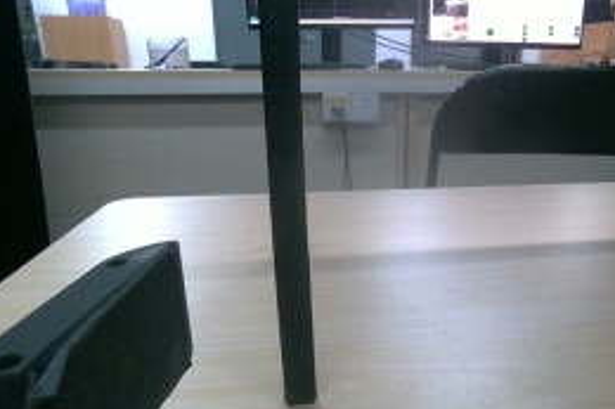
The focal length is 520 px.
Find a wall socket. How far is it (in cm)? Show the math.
Position in the image: (358, 105)
Edges: (322, 107), (379, 107)
Apparent size = 379 - 322 = 57 px
Physical size ≈ 16.8 cm
Distance = focal length · physical size / apparent size = 520 · 16.8 / 57 = 153.3 cm
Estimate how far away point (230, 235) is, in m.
0.414
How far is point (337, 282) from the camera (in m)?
0.326
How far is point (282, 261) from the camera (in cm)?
18.8
